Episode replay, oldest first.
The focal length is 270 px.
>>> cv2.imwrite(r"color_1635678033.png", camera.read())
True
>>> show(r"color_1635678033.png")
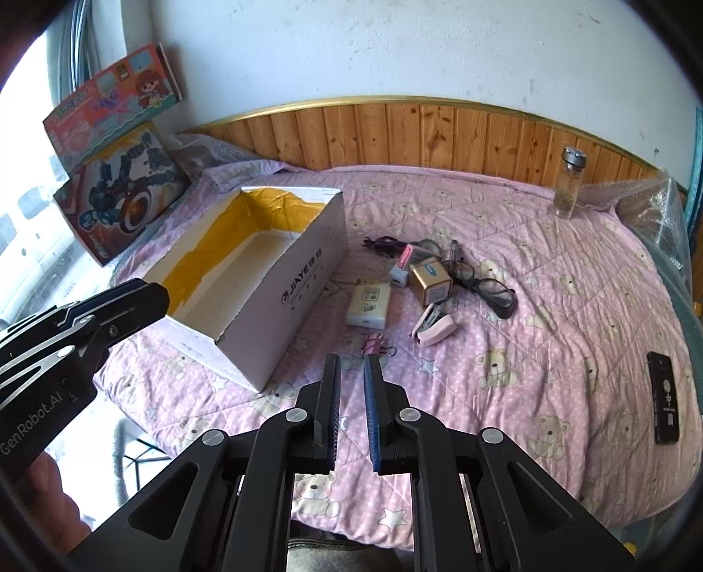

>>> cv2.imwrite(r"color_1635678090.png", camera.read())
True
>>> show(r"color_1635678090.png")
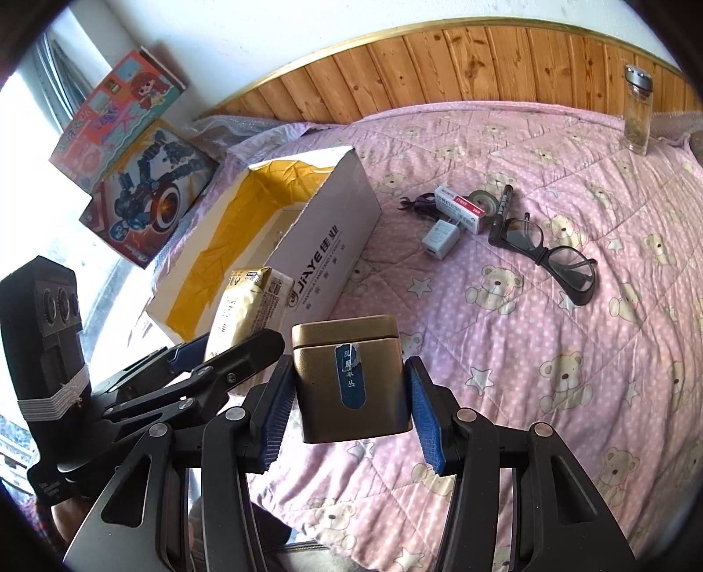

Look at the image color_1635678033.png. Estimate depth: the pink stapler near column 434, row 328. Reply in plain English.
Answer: The pink stapler near column 434, row 328 sits about 13.1 in away.
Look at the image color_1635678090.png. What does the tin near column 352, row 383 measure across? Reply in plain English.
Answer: Maybe 1.7 in.
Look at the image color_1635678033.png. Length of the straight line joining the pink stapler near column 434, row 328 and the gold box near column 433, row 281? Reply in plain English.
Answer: Looks like 2.6 in.
